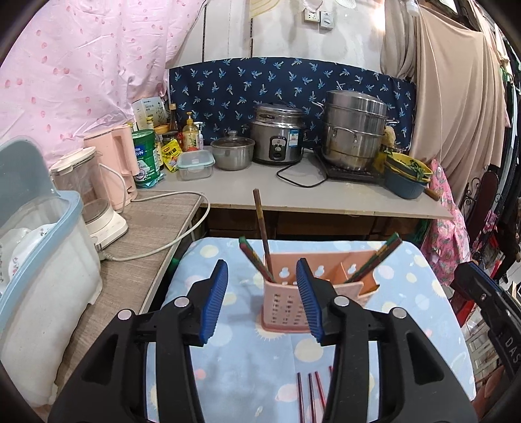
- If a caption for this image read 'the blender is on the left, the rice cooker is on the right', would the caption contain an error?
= no
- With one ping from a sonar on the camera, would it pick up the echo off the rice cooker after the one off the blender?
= yes
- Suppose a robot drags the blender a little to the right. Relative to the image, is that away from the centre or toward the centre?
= toward the centre
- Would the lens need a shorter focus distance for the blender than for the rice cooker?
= yes
